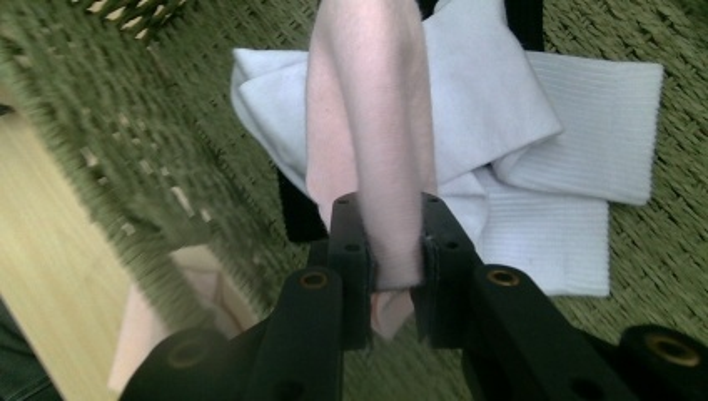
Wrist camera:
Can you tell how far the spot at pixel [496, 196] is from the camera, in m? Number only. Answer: 0.184
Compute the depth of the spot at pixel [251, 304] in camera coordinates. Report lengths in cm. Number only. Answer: 14.8
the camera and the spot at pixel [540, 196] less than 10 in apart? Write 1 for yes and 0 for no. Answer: 1
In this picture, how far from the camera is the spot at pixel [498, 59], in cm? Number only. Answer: 16.9
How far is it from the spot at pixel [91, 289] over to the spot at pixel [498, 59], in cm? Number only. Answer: 29.6
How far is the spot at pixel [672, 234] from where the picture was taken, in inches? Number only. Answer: 7.2
